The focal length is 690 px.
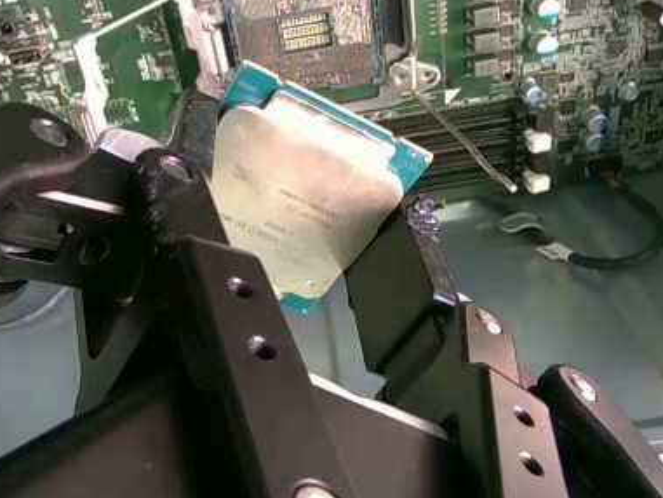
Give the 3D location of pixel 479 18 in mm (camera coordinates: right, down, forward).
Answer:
(56, -89, 268)

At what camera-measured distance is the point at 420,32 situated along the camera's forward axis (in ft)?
0.898

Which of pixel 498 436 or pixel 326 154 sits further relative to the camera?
pixel 326 154

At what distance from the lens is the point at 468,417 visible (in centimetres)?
9.7

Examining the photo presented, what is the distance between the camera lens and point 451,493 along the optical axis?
8.6cm

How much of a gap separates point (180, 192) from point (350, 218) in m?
0.048

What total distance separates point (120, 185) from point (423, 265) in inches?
2.25

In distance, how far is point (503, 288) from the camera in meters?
0.282

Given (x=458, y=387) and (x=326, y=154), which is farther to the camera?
(x=326, y=154)

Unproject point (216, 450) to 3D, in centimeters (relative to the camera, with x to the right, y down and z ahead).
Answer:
(-1.2, 2.0, 7.0)

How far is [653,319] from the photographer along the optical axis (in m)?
0.257

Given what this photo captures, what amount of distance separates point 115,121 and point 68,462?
0.242 metres

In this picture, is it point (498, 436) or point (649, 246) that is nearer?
point (498, 436)

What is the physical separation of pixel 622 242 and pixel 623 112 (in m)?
0.058

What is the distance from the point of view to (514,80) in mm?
291

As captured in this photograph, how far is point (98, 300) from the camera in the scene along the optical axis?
0.358 feet

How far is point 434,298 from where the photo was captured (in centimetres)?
12.5

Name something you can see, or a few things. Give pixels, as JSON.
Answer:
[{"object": "free lever", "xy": [462, 138]}]
